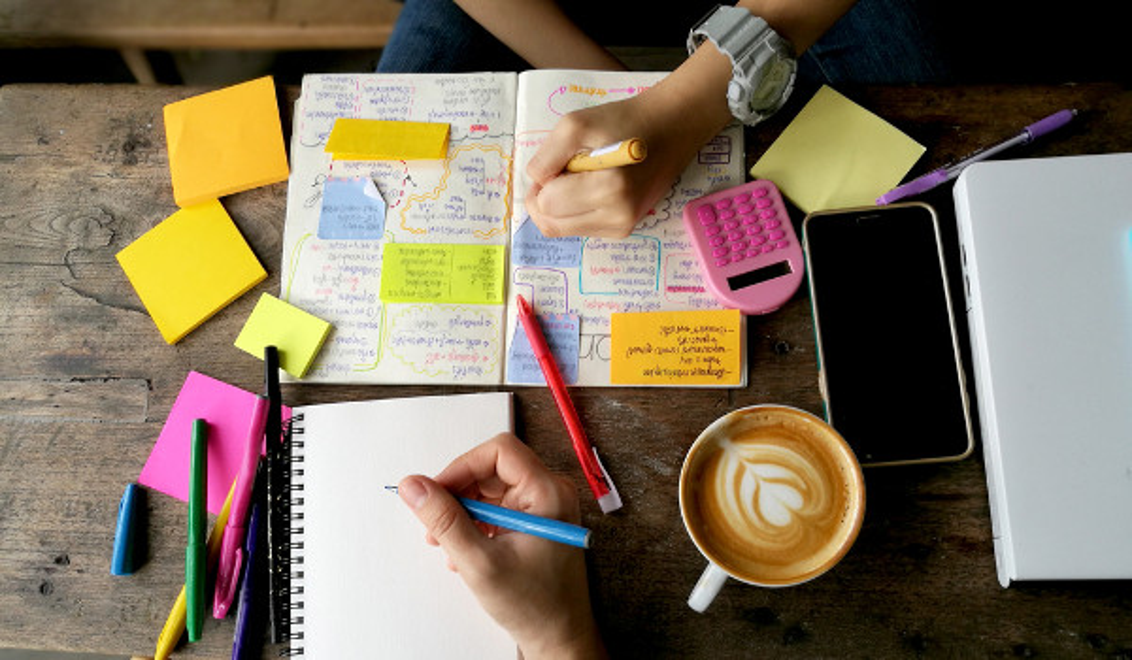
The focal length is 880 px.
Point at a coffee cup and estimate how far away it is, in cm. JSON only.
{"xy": [768, 498], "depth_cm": 47.4}
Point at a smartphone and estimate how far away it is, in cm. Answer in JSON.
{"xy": [887, 334], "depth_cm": 50.8}
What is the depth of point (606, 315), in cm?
55.2
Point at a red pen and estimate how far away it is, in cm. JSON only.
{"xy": [568, 413], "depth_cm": 53.1}
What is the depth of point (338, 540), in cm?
52.7
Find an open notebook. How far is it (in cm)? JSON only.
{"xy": [474, 232], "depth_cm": 56.9}
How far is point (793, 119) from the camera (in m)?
0.57
